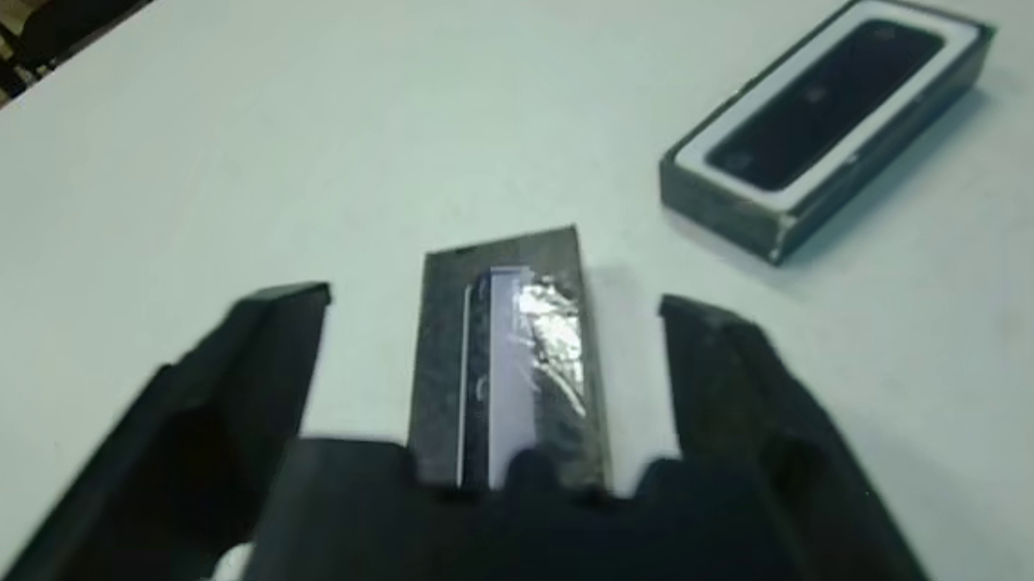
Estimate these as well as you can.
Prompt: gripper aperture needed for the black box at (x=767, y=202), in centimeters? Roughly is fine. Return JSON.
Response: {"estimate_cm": 5}

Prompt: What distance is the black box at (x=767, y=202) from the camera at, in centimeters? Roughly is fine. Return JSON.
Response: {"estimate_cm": 16}

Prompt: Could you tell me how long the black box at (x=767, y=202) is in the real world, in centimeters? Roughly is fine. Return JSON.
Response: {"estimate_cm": 11}

